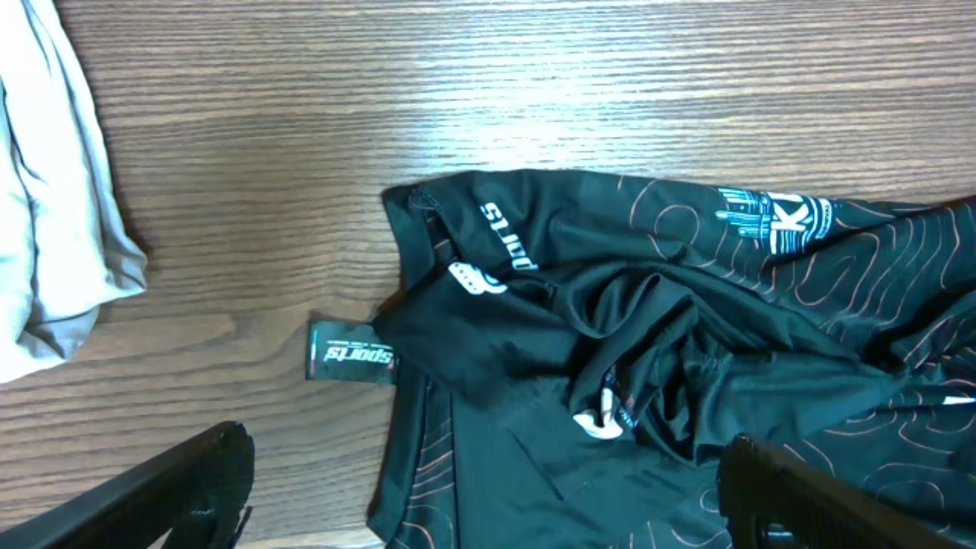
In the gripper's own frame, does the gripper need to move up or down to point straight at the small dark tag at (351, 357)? down
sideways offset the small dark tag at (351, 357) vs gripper left: 6.8cm
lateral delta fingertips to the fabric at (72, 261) left: 16.1cm
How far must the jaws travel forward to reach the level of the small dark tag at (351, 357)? 13.2cm
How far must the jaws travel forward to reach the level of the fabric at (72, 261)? 10.2cm
